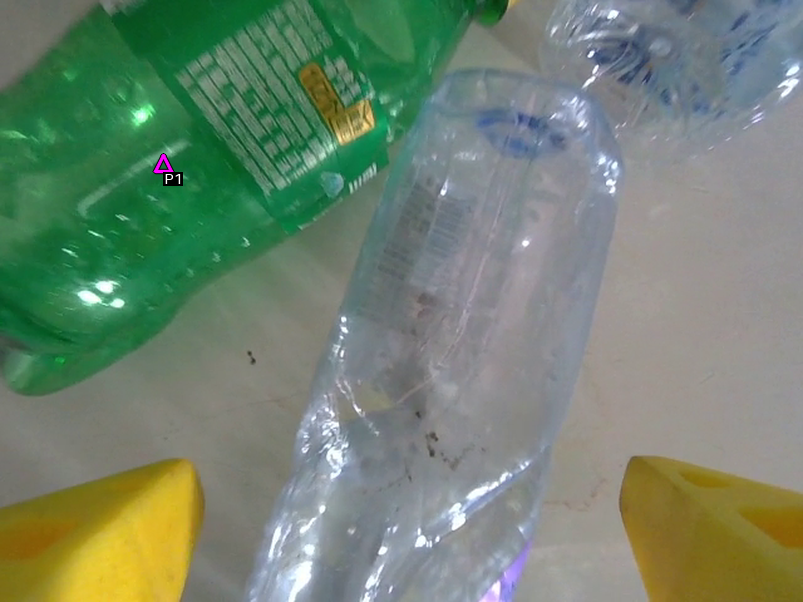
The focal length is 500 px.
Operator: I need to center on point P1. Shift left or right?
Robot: Left.
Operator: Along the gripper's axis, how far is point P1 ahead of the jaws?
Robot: Around 0.024 m.
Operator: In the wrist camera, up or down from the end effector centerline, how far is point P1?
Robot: Up 0.055 m.
